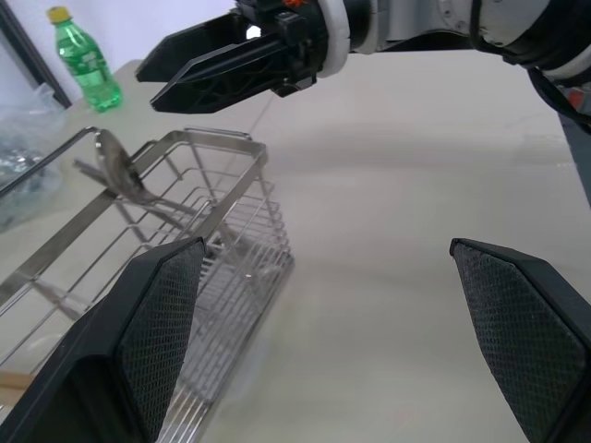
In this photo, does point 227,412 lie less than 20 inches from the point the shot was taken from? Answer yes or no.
Yes.
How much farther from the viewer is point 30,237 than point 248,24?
Roughly 8.2 inches.
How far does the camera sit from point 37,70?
Roughly 30.8 inches.
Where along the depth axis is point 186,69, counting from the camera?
Roughly 6.6 inches.
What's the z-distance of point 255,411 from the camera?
Roughly 10.0 inches.
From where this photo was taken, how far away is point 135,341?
Roughly 2.4 inches.
